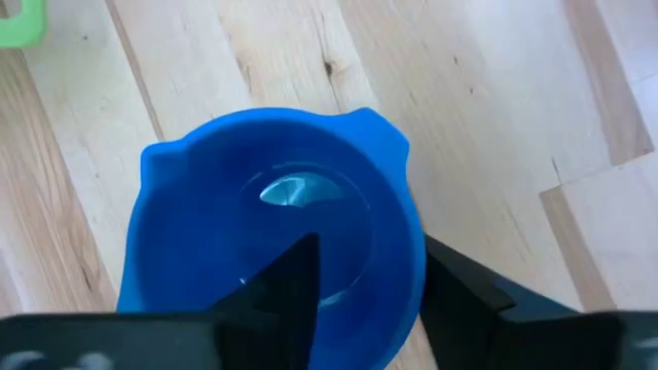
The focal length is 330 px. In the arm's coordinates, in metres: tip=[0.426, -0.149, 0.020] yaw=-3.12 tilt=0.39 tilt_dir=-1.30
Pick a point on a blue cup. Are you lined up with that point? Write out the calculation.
Blue cup: pixel (278, 174)
Where the gripper would land: (363, 240)
Error right in the picture ≈ -0.032 m
Error up in the picture ≈ 0.026 m
Picture right, in the arm's axes = (cos(yaw), sin(yaw)) = (cos(-3.12), sin(-3.12)) = (-1.000, -0.022)
Picture up, in the arm's axes = (-sin(yaw), cos(yaw)) = (0.022, -1.000)
Move = error right · picture right + error up · picture up = -0.032 · (-1.000, -0.022) + 0.026 · (0.022, -1.000) = (0.033, -0.025) m
Goal = tip + move = (0.426, -0.149) + (0.033, -0.025) = (0.459, -0.174) m
Distance to move = √(0.033² + (-0.025)²) = 0.041 m
Lined up (within 0.02 m)? 0.041 ≥ 0.02, so no
